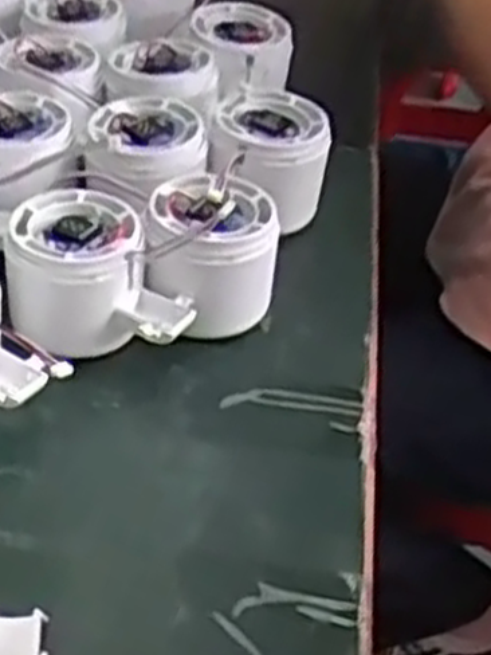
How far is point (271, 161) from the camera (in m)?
0.503
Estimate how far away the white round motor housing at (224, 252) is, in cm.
47.3
